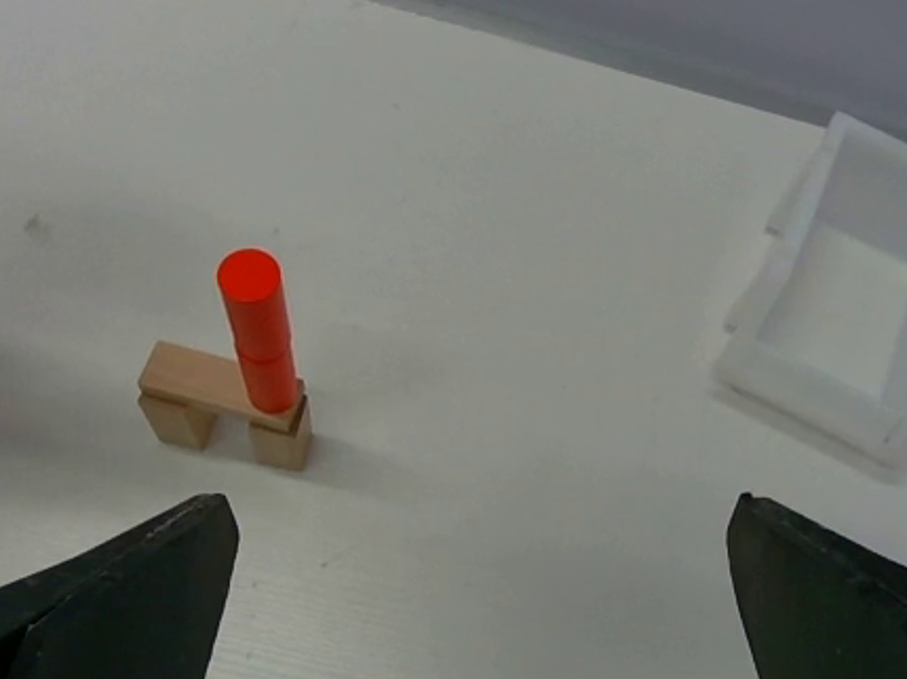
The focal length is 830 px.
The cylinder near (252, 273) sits 31.6 centimeters from the camera.
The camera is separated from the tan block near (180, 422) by 42.1 centimeters.
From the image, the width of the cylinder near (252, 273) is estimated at 2.1 centimeters.
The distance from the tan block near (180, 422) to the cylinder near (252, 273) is 13.7 centimeters.
